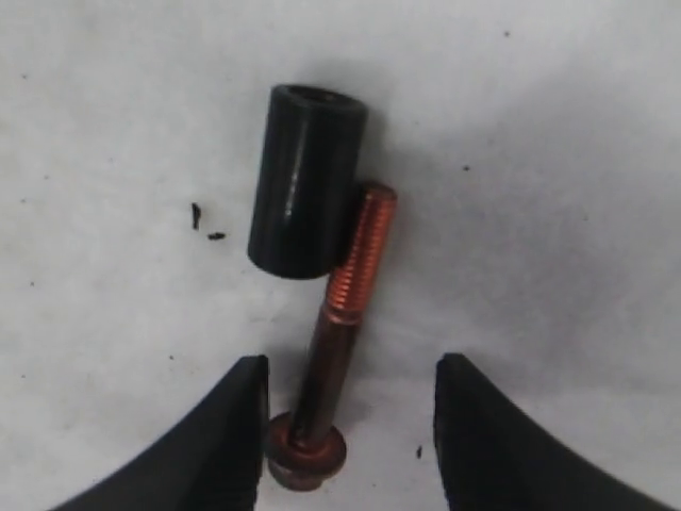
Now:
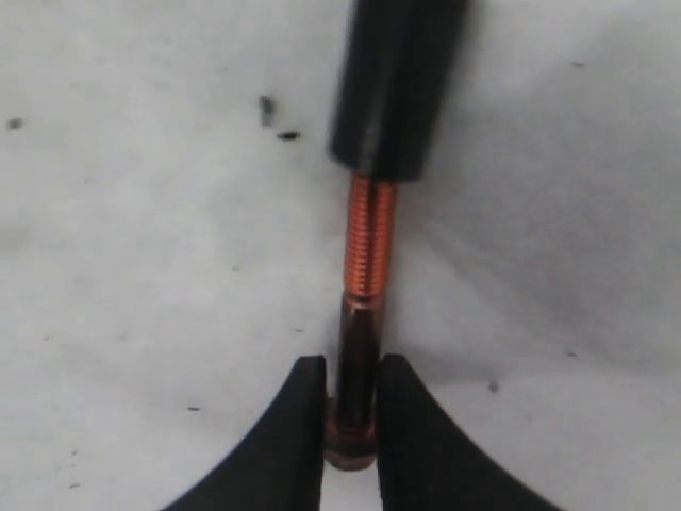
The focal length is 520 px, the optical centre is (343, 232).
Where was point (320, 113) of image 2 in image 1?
[242, 216]
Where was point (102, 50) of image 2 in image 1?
[50, 170]
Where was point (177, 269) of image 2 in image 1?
[123, 354]
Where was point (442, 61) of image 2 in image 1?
[329, 181]
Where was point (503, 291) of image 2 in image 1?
[419, 362]
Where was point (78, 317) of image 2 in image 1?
[34, 400]
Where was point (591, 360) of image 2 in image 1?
hidden
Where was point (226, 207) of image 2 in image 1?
[164, 297]
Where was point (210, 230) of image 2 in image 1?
[151, 317]
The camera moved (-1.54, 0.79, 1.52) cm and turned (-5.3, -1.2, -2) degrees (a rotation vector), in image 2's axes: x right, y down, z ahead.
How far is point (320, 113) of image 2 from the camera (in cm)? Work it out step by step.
Match in image 1: (242, 216)
Lens distortion: small
With the camera's turn undone = (242, 216) rotated by (5.3, 1.2, 2) degrees = (254, 164)
Disparity in x = 254 − 320 = -66 px
Pixels from centre = 254 − 343 = -89 px
Depth = (focal length × move right − pixels from centre × move ahead) / disparity = (520 × (-1.54) − (-89) × 1.52) / (-66) = (-800.8 − (-135.28)) / (-66) = -665.52 / (-66) = 10.1 cm
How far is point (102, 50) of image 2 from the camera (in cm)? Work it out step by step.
Match in image 1: (50, 170)
Lens distortion: small
With the camera's turn undone = (50, 170) rotated by (5.3, 1.2, 2) degrees = (63, 111)
Disparity in y = 111 − 50 = 61 px
Pixels from centre = 111 − 232 = -121 px
Depth = (focal length × move down − pixels from centre × move ahead) / disparity = (520 × 0.79 − (-121) × 1.52) / 61 = (410.8 − (-183.92)) / 61 = 594.72 / 61 = 9.7 cm
